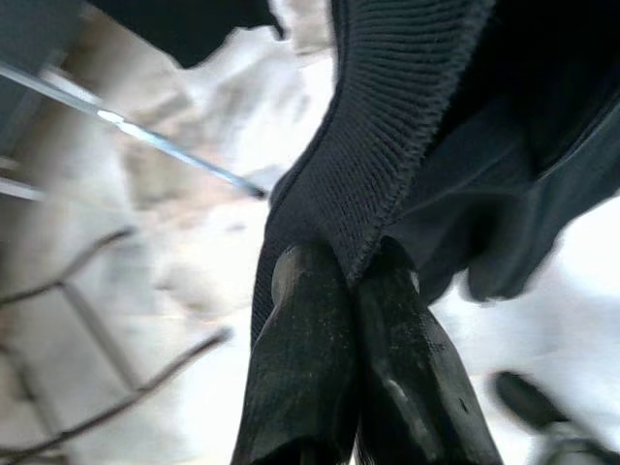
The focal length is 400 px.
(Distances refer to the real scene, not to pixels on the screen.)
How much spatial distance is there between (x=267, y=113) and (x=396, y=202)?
99.2 cm

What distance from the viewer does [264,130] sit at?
1000mm

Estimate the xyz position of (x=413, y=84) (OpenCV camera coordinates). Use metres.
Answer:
(0.017, -0.025, 0.067)

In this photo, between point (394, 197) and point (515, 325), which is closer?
point (394, 197)

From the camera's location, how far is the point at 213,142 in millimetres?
1061

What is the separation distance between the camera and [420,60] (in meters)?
0.066

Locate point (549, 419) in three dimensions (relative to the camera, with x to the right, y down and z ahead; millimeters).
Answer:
(373, 298, 622)

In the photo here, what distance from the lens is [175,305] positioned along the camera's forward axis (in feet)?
3.240

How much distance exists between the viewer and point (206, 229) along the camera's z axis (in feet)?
3.285

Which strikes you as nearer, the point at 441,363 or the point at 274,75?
the point at 441,363

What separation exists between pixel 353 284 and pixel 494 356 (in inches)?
29.18

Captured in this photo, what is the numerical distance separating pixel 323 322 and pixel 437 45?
0.156 ft

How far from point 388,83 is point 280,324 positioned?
48 mm

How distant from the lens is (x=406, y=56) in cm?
6.9

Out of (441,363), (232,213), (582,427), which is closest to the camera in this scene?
(441,363)

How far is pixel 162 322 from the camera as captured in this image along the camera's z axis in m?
0.994

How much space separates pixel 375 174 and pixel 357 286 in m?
0.021

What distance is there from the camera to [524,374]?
0.680m

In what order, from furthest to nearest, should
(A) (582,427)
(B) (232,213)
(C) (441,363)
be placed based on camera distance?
(B) (232,213), (A) (582,427), (C) (441,363)

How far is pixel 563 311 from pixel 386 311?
755 mm

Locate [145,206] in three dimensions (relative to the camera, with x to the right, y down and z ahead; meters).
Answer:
(-0.474, -0.071, 1.103)

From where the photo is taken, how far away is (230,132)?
1045 mm

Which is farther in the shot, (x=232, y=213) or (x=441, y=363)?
(x=232, y=213)
